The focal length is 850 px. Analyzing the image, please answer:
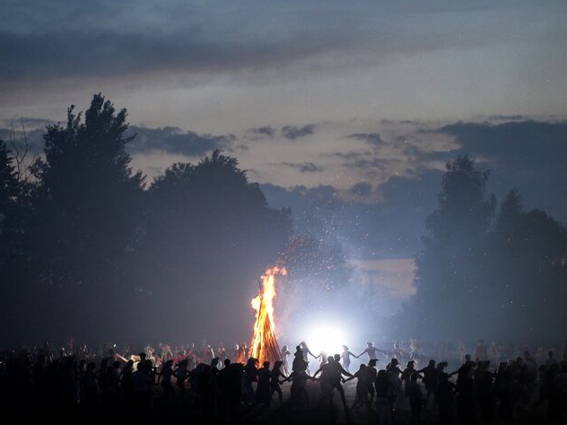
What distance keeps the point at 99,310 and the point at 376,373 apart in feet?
162

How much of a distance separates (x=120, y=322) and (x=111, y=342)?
2304mm

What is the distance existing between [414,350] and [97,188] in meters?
32.2

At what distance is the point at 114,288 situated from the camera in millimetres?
76814

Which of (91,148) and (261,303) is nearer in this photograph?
(261,303)

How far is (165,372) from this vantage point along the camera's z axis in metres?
32.4

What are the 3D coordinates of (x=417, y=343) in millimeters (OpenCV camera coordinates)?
(11369, 11141, 71875)

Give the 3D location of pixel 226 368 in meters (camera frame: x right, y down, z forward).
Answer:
(-1.78, 4.90, 26.54)

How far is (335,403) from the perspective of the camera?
32.9m

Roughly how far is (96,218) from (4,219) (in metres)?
7.93

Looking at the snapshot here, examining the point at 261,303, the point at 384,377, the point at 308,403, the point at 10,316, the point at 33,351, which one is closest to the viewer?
the point at 384,377

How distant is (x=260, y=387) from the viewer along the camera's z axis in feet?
96.1

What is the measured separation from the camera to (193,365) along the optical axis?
160ft

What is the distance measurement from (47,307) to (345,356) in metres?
34.0

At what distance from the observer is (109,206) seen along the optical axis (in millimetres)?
77801

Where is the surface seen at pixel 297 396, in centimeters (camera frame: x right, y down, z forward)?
(48, 642, 2950)

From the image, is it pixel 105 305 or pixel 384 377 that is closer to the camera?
pixel 384 377

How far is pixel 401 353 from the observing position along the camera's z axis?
56.4 meters

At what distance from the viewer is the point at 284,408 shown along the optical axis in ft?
99.1

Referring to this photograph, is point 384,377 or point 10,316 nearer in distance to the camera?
point 384,377

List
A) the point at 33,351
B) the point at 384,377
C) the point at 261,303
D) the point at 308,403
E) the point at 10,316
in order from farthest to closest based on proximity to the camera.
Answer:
the point at 10,316 → the point at 33,351 → the point at 261,303 → the point at 308,403 → the point at 384,377

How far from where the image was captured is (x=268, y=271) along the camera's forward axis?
4504 cm

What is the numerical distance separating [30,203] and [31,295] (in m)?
10.9
